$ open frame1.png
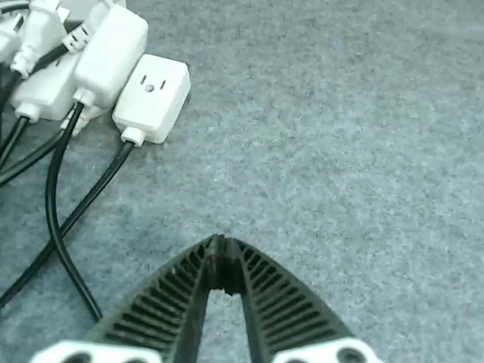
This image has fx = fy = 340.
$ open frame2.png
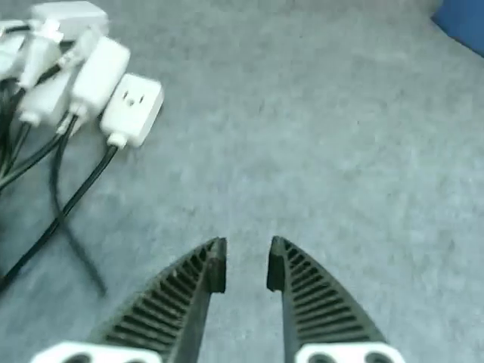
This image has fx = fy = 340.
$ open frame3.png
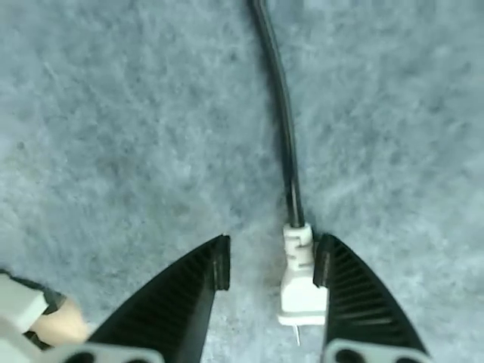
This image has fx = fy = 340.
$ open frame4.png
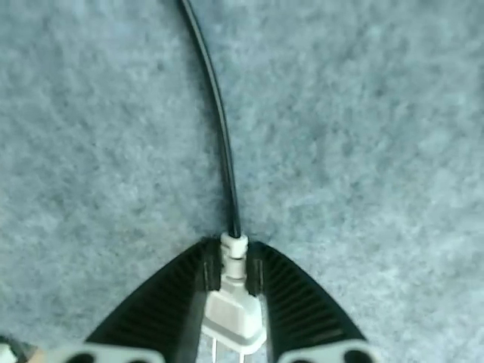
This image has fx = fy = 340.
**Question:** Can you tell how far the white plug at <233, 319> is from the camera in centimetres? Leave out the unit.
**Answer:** 12.6

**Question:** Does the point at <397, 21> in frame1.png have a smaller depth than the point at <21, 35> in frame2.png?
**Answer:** no

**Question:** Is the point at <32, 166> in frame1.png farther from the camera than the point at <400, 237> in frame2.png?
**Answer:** no

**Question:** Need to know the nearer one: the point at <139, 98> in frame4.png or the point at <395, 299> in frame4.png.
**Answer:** point at <139, 98> in frame4.png

